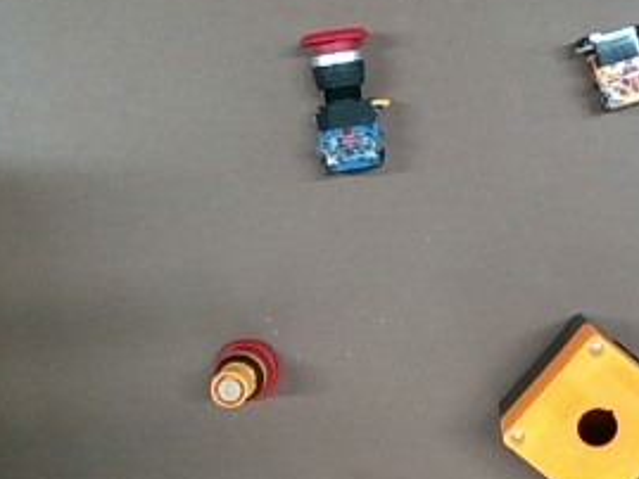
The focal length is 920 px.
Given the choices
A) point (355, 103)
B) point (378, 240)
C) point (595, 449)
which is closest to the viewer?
point (595, 449)

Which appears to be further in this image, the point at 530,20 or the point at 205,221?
the point at 205,221

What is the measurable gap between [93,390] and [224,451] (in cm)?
8.8

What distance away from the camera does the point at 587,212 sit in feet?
1.71

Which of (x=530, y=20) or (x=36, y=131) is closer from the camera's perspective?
(x=530, y=20)

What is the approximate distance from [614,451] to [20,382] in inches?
14.03

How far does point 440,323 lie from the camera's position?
542mm

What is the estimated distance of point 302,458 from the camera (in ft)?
1.85

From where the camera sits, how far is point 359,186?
0.54 m

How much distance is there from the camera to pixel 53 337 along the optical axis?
57.7cm

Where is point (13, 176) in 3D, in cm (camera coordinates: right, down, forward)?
(-17.8, -3.6, 56.9)

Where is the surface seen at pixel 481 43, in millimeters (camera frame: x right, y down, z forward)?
(92, -111, 520)

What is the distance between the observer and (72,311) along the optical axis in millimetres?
574

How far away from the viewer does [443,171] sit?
1.745 ft

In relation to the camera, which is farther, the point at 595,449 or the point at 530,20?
the point at 530,20

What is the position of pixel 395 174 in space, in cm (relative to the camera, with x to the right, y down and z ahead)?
(4.5, -3.8, 53.6)

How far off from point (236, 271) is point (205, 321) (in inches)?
1.42

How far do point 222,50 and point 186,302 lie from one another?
0.489ft

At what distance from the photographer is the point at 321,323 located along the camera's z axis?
55.2cm

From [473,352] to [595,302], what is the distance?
0.08 metres

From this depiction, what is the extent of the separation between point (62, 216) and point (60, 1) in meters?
0.12

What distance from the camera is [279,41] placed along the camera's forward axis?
538 millimetres

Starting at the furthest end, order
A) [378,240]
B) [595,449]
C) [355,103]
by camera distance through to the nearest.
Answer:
[378,240]
[355,103]
[595,449]
